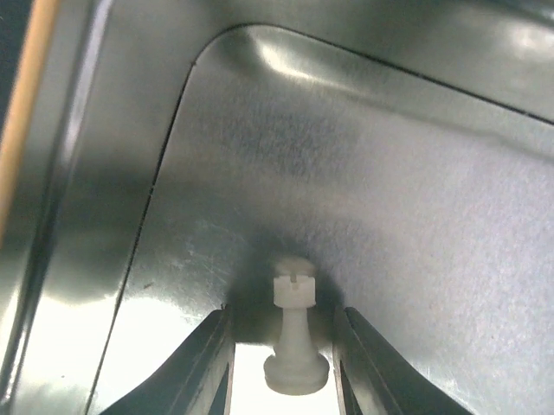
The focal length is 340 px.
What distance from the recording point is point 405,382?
55mm

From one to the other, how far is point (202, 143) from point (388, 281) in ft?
0.21

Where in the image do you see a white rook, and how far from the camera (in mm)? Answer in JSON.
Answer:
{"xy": [294, 338], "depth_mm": 86}

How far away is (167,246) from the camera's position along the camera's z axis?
0.316ft

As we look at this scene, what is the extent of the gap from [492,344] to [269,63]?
98mm

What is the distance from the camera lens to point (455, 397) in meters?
0.10

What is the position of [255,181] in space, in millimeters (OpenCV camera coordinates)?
(-5, -7, 92)

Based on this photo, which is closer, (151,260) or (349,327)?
(349,327)

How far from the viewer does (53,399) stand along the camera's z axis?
7.6 cm

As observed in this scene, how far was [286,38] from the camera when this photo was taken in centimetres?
8.5

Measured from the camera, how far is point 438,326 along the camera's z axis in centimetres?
9.5

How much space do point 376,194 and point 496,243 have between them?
0.04m

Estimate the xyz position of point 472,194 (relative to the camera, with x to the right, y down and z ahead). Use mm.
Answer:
(52, -4, 89)

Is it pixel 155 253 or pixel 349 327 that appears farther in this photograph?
pixel 155 253

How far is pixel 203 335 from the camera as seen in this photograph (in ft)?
0.24

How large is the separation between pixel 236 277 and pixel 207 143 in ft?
0.13

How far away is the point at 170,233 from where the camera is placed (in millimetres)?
96
